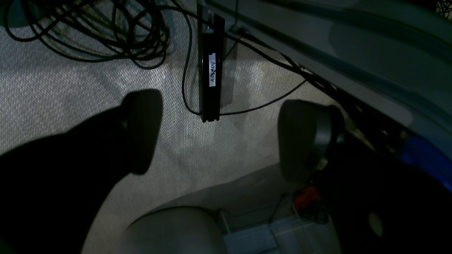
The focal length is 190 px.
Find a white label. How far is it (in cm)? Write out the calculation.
Position in the image: (212, 62)
Edges: (212, 53), (212, 86)
Span in pixels = 86 - 53 = 33 px
Real span ≈ 10.6 cm
Depth = focal length * real span / span in pixels = 190 * 10.6 / 33 = 61.0 cm
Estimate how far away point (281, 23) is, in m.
0.219
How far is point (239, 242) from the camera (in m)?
1.865
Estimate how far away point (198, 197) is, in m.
1.167
